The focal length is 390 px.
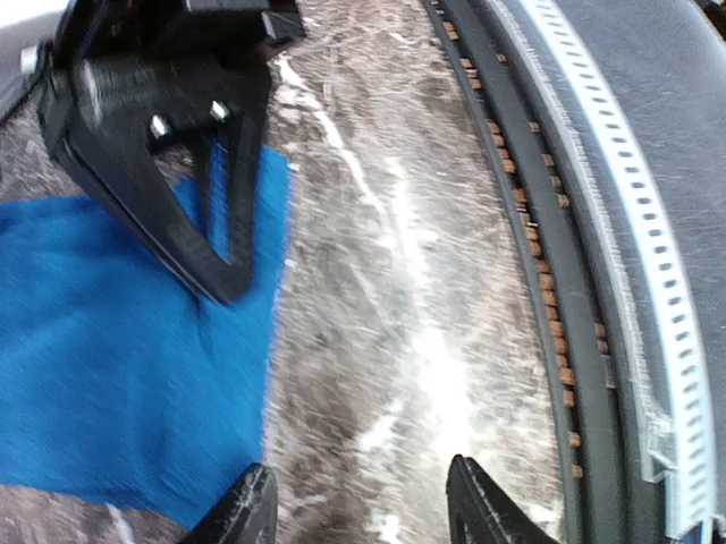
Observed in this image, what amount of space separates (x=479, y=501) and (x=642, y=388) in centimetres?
16.0

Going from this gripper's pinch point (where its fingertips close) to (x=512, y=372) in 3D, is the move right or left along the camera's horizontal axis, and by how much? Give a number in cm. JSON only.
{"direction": "right", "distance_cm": 6.9}

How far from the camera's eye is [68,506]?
124 millimetres

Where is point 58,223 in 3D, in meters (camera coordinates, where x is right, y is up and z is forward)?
(-0.140, 0.023, 0.147)

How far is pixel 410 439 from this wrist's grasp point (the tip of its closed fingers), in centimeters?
6.3

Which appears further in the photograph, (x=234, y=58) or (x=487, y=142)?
(x=487, y=142)

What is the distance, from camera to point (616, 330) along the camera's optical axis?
0.17 meters

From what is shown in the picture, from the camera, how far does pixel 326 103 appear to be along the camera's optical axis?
18.9 cm

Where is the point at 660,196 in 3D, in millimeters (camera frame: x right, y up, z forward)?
(202, 50, 197)

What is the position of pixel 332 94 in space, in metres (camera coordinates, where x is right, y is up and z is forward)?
(-0.011, 0.094, 0.191)

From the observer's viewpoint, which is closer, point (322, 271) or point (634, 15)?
point (322, 271)

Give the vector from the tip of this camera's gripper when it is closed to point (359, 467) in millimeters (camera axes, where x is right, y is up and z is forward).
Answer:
(0, -25, 53)

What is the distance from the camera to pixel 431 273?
17.0 cm

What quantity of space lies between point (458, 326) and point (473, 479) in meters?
0.09

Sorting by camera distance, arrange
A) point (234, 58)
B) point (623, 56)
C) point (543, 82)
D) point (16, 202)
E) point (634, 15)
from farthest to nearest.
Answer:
point (634, 15) > point (623, 56) > point (543, 82) > point (16, 202) > point (234, 58)

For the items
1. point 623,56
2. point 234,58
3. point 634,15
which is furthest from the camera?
point 634,15

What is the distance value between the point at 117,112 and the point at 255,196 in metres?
0.06

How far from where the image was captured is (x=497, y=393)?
159 millimetres

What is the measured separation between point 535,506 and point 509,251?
0.407ft

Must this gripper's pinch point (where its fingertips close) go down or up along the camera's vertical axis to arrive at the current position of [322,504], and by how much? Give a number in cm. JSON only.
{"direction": "down", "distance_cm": 4.1}

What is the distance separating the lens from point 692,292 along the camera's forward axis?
181 millimetres

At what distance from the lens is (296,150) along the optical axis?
0.589 feet

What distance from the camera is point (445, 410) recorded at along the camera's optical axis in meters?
0.15

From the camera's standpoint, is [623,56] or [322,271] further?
[623,56]

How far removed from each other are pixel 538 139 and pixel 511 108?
2.5 centimetres

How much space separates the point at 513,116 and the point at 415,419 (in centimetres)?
17.3

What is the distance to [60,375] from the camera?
5.07 inches
